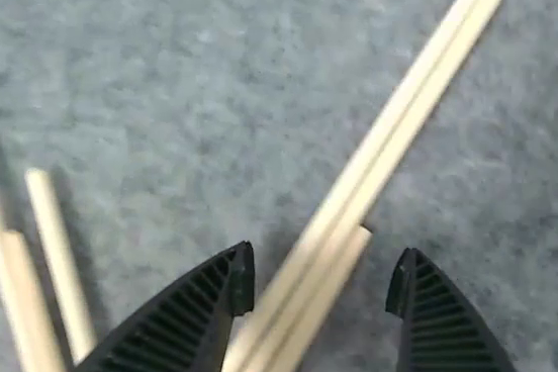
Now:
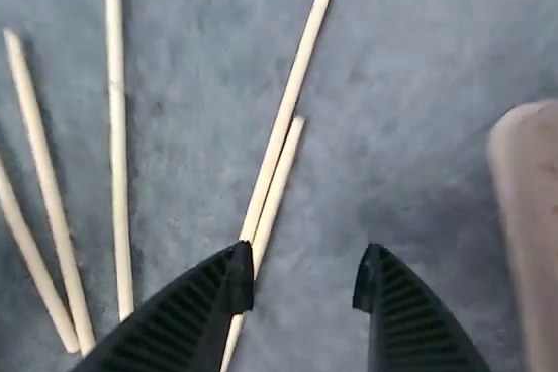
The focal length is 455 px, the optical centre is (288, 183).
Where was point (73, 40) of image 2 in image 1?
hidden
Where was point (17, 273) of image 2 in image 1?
out of view
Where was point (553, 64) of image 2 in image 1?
out of view
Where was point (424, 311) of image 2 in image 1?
on the gripper
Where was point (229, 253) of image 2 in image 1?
on the gripper
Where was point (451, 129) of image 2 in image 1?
out of view
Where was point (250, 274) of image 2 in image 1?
on the gripper
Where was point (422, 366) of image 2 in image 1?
on the gripper
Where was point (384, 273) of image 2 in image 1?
on the gripper
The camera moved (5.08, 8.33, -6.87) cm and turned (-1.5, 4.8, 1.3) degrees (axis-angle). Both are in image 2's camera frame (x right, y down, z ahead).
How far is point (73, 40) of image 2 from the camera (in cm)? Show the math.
In image 1: hidden, so can't triangulate
Depth ≈ 19.1 cm
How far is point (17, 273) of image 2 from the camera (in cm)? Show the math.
In image 1: out of view, so can't triangulate
Depth ≈ 18.4 cm
